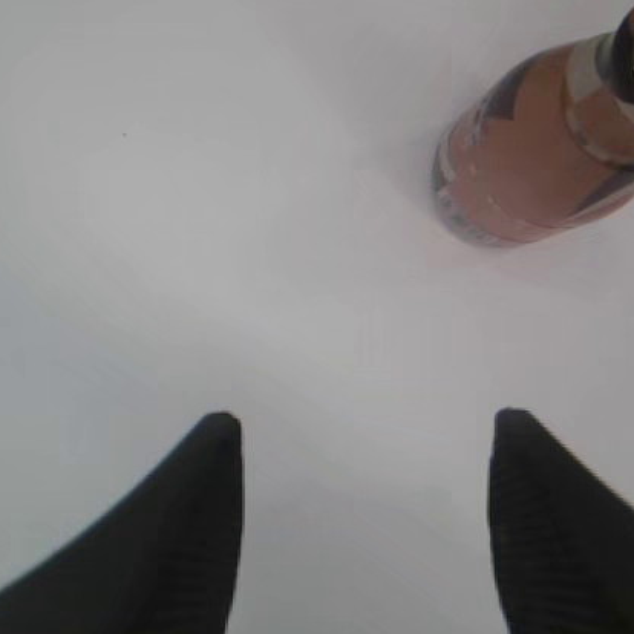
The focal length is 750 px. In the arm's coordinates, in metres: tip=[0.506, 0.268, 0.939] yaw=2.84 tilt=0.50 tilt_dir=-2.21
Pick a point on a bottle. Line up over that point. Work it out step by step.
Bottle: at (584, 123)
Where the gripper would land: (280, 396)
Offset right in the picture ≈ 0.068 m
Offset up in the picture ≈ 0.079 m
Picture right, in the arm's axes = (cos(yaw), sin(yaw)) = (cos(2.84), sin(2.84)) = (-0.955, 0.297)
Picture up, in the arm's axes = (-sin(yaw), cos(yaw)) = (-0.297, -0.955)
Move = offset right * picture right + offset up * picture up = 0.068 * (-0.955, 0.297) + 0.079 * (-0.297, -0.955) = (-0.088, -0.055) m
New position = tip + move = (0.506, 0.268) + (-0.088, -0.055) = (0.418, 0.213) m
Length of the move = sqrt((-0.088)^2 + (-0.055)^2) = 0.104 m
Lined up to begin with (within 0.02 m)? 0.104 >= 0.02, so no
